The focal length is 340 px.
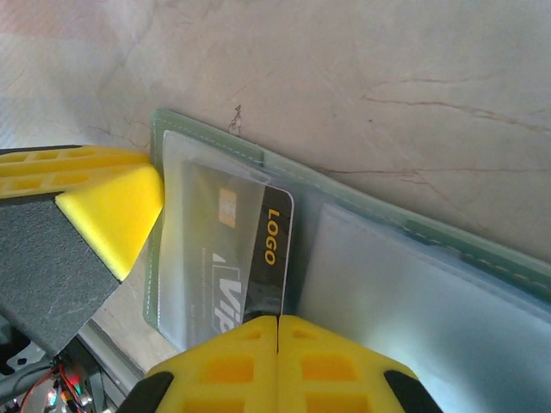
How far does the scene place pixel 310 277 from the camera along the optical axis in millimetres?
91

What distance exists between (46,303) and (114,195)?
39mm

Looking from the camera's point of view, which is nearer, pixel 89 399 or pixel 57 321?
pixel 57 321

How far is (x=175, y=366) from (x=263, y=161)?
0.060 m

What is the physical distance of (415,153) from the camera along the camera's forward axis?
7.3 cm

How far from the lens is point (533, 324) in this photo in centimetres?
6.1

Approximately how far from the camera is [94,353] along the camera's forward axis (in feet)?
0.925

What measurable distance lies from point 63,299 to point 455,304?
111 millimetres

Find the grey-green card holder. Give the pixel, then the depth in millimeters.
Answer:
(413, 301), 73 millimeters

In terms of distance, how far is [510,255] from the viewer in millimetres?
65

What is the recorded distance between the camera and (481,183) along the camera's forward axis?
0.066 metres

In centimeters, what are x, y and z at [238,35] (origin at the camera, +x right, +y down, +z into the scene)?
(-0.9, -4.9, 9.6)

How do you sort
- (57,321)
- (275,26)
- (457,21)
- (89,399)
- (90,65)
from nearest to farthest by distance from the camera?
(457,21) → (275,26) → (57,321) → (90,65) → (89,399)

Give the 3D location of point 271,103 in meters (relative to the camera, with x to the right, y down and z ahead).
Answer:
(0.000, -0.029, 0.095)

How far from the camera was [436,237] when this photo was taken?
0.237 ft

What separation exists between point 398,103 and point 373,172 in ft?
0.054

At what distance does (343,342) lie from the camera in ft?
0.242

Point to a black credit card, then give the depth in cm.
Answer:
[271, 233], 9.1 cm
